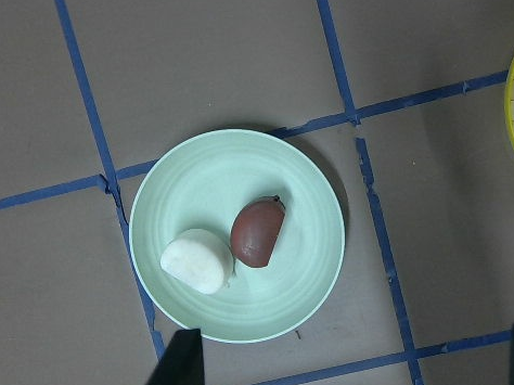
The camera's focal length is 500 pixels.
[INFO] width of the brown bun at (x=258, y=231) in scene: 4.2 cm
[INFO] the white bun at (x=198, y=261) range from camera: 45.6 cm
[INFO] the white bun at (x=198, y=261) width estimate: 6.0 cm
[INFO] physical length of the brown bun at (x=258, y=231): 6.4 cm
